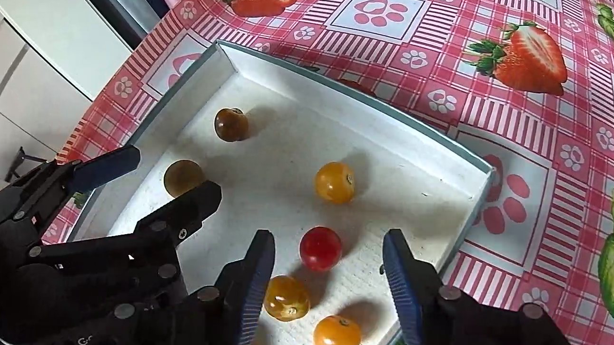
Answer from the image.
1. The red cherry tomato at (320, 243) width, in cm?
2.0cm.
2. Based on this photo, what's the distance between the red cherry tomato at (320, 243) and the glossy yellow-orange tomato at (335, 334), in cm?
4.4cm.
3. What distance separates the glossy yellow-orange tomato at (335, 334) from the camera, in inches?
4.5in.
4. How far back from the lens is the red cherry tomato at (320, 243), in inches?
5.4in.
